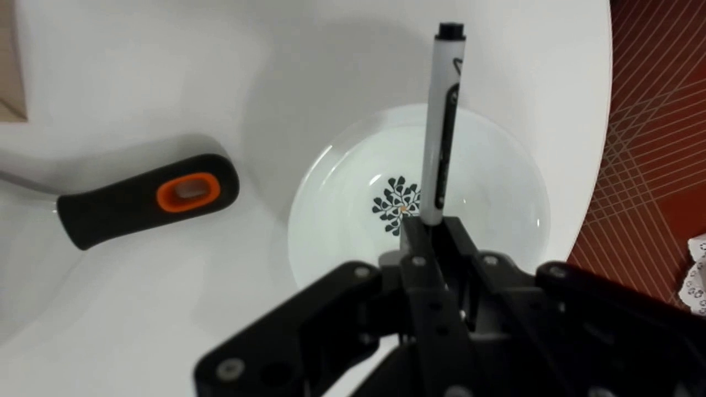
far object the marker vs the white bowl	The white bowl
